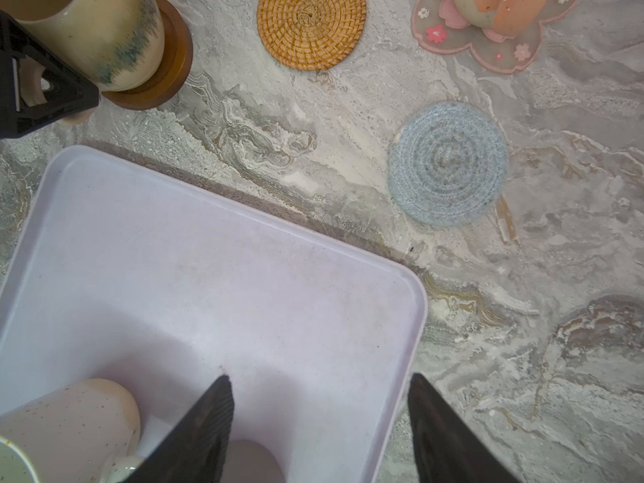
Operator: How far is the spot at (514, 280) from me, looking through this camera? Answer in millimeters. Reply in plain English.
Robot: Measured from the camera, the spot at (514, 280) is 246 mm away.
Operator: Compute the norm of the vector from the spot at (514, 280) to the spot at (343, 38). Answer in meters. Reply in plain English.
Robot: The spot at (514, 280) and the spot at (343, 38) sit about 0.263 m from each other.
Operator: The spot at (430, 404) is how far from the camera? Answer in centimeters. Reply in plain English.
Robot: The distance from the camera to the spot at (430, 404) is 8.4 cm.
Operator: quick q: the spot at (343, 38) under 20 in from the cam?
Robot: Yes
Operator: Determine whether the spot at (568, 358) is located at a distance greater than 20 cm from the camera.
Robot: Yes
